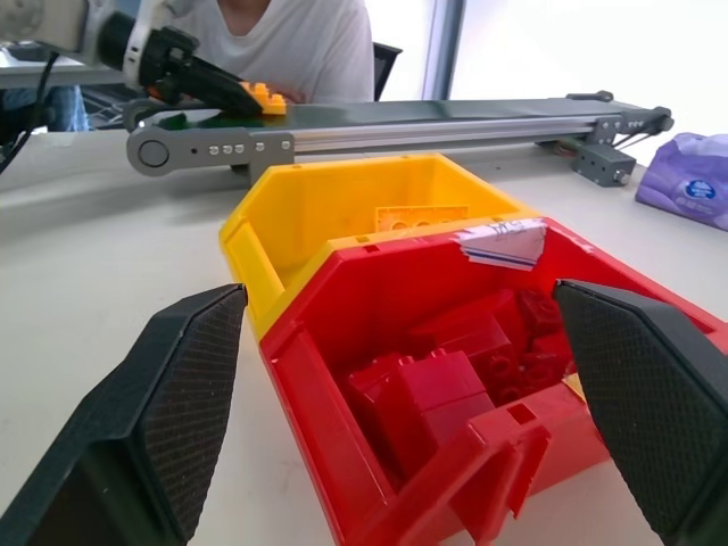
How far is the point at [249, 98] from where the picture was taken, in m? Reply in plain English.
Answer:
The camera is 0.449 m from the point at [249, 98].
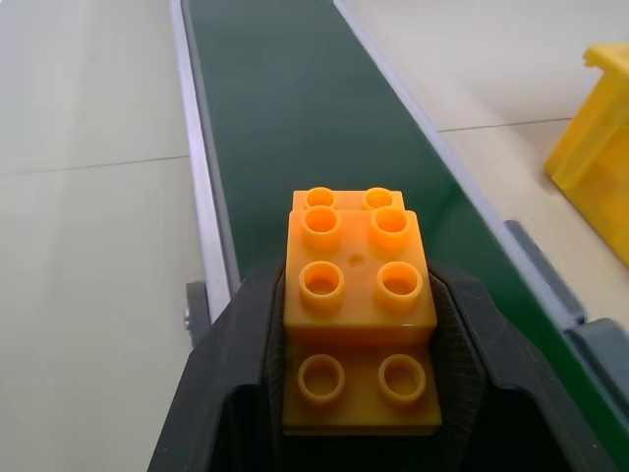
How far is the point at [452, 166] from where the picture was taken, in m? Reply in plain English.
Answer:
The camera is 0.138 m from the point at [452, 166].
